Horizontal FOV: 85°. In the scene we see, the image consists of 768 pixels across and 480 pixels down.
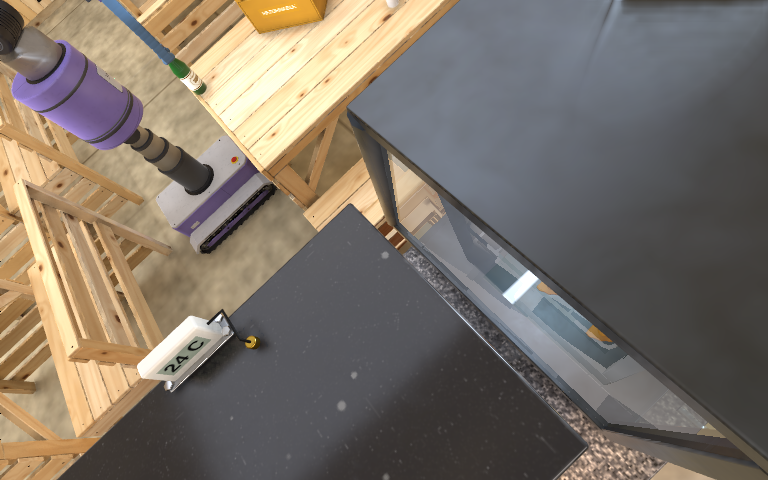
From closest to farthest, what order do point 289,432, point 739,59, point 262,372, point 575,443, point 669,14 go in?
1. point 739,59
2. point 669,14
3. point 575,443
4. point 289,432
5. point 262,372

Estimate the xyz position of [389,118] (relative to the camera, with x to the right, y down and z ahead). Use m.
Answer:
(0.005, -0.104, 0.355)

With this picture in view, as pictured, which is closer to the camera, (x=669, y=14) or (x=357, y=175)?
(x=669, y=14)

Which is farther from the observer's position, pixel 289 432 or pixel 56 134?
pixel 56 134

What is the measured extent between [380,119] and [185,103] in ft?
10.411

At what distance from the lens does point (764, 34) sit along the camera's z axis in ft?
0.913

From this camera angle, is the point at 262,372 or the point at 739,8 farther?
the point at 262,372

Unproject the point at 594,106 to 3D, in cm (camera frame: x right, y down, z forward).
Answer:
(15.1, -9.6, 29.9)

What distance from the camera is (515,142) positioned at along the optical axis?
0.308 meters

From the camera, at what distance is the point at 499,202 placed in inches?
11.61

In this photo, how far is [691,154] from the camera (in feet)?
0.870

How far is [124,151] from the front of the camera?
306.1cm

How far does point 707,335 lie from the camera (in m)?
0.228

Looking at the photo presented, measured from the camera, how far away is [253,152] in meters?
1.481

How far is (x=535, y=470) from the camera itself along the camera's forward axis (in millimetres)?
381

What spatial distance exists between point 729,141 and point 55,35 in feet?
18.211

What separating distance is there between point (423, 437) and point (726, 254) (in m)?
0.307

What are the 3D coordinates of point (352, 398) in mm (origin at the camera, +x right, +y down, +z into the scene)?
(-35, 175, 459)

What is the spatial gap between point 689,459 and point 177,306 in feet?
8.140

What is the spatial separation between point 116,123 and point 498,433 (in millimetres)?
1945

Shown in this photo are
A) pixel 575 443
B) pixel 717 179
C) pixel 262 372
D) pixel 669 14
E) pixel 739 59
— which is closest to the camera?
pixel 717 179

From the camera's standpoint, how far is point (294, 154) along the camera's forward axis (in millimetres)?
1480

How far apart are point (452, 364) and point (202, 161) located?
2.322m
